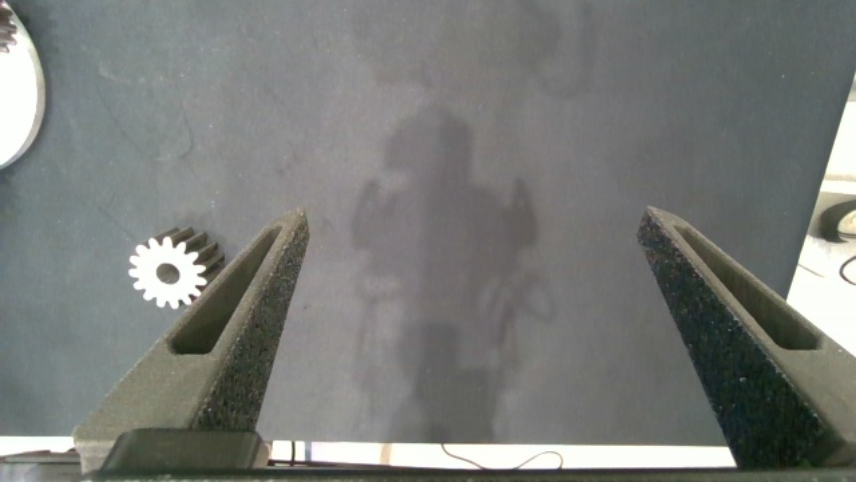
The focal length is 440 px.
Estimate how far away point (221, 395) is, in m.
0.073
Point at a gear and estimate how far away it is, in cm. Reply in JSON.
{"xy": [177, 263], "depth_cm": 28.5}
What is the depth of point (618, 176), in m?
0.312
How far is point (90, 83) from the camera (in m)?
0.283
